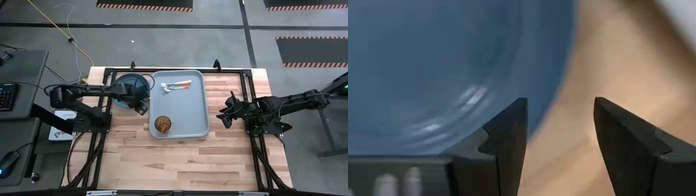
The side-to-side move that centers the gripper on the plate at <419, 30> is 0.085 meters to the left.
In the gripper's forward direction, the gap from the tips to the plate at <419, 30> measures 0.042 meters.
